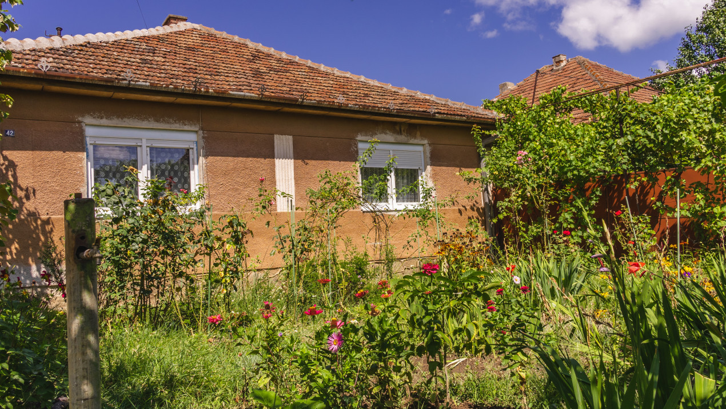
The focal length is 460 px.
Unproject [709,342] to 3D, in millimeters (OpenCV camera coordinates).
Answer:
(1473, 589, 1966)

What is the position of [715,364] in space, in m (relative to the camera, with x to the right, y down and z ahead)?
(1.43, 0.65, 1.87)

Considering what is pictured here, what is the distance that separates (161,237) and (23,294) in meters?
1.22

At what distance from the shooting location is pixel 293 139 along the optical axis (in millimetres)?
7508

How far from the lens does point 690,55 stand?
60.8ft

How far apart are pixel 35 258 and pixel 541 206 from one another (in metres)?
7.43

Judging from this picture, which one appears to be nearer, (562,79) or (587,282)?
(587,282)

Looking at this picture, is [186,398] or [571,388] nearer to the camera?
[571,388]

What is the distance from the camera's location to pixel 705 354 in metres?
2.02

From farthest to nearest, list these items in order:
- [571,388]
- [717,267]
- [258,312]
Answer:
1. [258,312]
2. [717,267]
3. [571,388]

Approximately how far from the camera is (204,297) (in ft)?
16.5

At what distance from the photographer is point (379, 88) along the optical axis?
9.31m

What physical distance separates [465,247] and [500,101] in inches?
149

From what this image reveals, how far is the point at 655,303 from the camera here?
7.16ft

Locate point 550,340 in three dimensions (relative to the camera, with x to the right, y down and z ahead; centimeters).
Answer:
(121, 88, 299)

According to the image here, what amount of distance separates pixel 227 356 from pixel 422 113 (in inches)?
229

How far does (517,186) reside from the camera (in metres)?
8.16

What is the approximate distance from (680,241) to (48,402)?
7692 mm

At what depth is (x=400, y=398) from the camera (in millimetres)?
2820

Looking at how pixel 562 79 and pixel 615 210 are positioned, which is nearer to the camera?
pixel 615 210

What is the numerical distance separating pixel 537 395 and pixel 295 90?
6.00 m

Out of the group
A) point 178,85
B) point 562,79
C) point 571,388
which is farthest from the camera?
point 562,79

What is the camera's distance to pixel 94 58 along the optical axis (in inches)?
259
